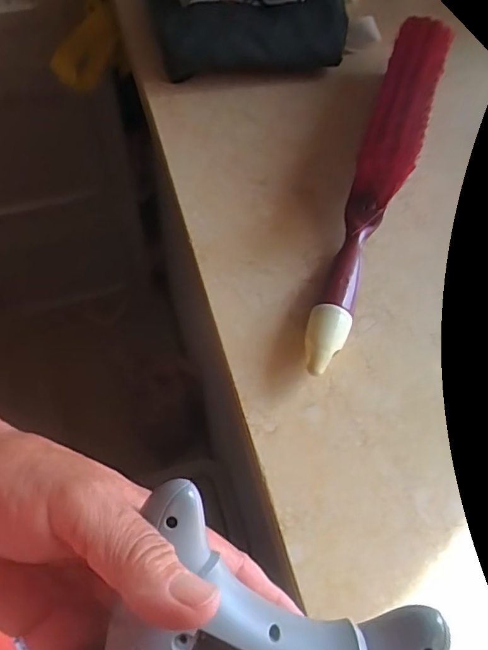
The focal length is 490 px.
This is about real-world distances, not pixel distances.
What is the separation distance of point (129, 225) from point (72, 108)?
33.2cm

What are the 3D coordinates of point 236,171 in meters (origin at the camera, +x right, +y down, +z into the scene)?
(-0.007, -0.140, 0.449)

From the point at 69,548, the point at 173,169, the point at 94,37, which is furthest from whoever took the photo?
the point at 94,37

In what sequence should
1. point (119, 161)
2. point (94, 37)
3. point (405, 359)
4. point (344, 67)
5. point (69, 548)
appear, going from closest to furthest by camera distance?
point (69, 548)
point (405, 359)
point (344, 67)
point (94, 37)
point (119, 161)

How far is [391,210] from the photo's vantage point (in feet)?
1.437

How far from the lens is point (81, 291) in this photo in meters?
1.286

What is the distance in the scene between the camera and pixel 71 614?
20.5 cm

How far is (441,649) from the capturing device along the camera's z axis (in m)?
0.184

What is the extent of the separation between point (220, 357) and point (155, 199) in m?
0.376

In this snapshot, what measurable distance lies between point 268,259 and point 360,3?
0.376m

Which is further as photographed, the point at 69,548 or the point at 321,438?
the point at 321,438

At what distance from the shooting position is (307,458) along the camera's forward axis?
13.41 inches

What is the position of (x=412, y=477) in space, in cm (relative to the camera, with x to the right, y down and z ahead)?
(11.6, 10.6, 33.9)

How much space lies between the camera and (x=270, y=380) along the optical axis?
36.4 centimetres

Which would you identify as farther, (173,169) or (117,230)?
(117,230)

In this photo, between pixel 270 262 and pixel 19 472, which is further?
pixel 270 262

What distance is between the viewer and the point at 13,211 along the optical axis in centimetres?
97.4

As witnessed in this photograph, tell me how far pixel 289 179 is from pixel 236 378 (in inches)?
7.84

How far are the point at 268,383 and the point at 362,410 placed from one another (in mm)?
71

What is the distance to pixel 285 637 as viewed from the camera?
0.187 metres

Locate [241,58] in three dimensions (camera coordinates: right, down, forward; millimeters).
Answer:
(-2, -271, 499)

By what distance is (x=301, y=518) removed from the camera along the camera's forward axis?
323 mm

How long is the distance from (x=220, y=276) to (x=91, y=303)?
1014 millimetres
